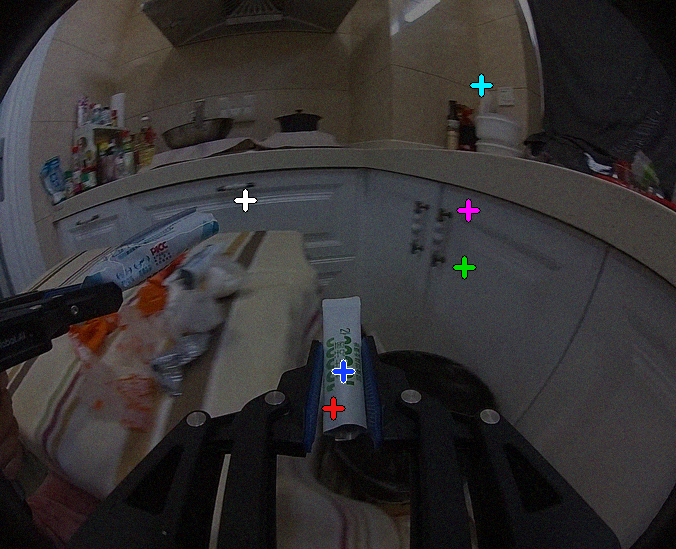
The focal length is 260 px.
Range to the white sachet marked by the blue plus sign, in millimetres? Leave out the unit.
108
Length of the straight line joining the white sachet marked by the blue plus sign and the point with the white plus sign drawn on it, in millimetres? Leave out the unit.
744
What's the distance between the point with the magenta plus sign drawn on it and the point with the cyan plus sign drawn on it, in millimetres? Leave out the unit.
924
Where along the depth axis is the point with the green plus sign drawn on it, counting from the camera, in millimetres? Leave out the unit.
430
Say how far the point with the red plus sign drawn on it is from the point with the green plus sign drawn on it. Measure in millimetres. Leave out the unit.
409
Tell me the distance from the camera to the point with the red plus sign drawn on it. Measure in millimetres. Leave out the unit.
98
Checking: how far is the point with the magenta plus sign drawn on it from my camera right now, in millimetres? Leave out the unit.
395
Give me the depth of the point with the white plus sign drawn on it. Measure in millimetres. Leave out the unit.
725
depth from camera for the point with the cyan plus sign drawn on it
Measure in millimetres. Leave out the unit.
760
